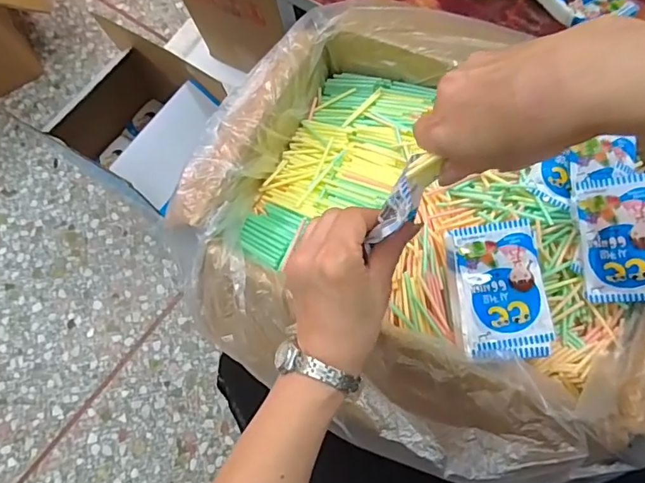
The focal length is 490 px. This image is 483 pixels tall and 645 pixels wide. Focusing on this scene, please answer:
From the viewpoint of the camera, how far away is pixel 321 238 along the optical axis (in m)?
0.33

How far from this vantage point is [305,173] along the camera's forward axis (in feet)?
1.75

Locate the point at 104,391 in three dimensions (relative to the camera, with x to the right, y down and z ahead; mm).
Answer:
(-480, 330, 1146)

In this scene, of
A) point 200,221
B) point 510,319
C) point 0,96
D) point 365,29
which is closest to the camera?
point 510,319

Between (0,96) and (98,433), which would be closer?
(98,433)

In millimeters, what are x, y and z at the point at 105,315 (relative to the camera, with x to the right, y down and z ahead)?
(-502, 170, 1194)

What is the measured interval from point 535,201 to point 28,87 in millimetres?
1491

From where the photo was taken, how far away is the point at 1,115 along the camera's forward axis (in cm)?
141.5

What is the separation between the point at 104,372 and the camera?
1163mm

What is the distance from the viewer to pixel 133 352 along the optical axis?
1165 mm

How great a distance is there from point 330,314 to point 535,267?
20.5 cm

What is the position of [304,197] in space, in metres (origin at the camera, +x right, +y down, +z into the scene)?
(-0.018, -0.046, 0.515)

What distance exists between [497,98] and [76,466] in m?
1.19

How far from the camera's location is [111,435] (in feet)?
3.65

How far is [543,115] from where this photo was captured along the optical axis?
8.16 inches

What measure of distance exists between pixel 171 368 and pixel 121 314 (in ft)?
0.59

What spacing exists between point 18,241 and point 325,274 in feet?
4.07

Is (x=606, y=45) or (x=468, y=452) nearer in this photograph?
(x=606, y=45)

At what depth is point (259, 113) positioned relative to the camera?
1.590ft

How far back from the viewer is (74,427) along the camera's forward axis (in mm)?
1128

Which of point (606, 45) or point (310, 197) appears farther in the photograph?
point (310, 197)

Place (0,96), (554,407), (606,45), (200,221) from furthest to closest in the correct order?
(0,96) → (200,221) → (554,407) → (606,45)

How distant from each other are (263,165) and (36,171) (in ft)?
3.58
